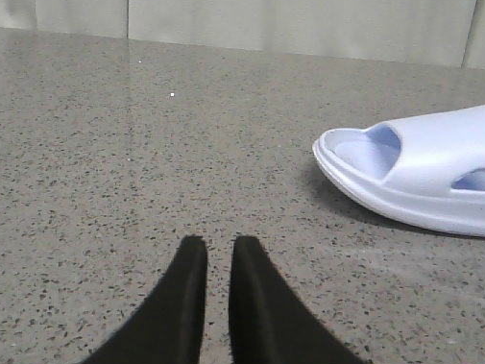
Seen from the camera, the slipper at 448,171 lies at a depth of 10.4 in.
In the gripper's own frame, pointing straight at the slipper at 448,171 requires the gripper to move down.
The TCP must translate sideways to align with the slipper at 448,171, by 5.0 in right.
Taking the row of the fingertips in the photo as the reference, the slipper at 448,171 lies above it.
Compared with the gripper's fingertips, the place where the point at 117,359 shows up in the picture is lower.
